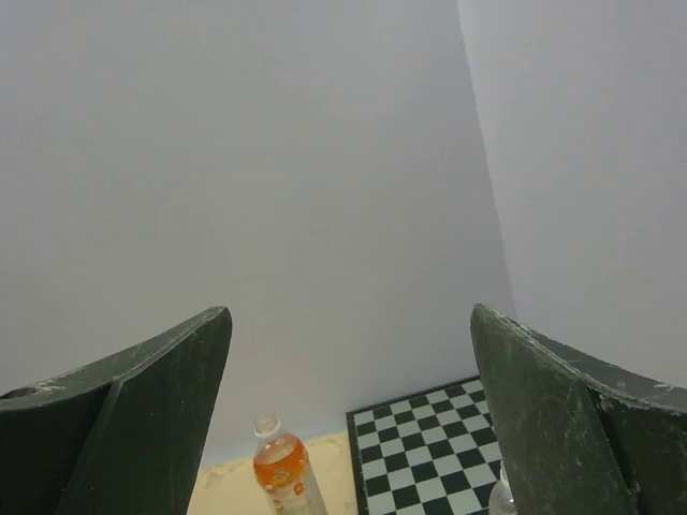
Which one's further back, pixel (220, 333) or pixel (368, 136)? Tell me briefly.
Probably pixel (368, 136).
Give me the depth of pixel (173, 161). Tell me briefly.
0.696m.
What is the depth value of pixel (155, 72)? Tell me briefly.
Roughly 0.664m from the viewpoint.
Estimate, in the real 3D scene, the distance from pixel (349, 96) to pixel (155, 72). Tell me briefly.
Looks like 0.311m.
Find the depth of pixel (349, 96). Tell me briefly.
About 0.692m from the camera.
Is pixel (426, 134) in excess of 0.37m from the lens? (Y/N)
Y
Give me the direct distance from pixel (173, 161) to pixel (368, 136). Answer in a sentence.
It's about 0.327m.
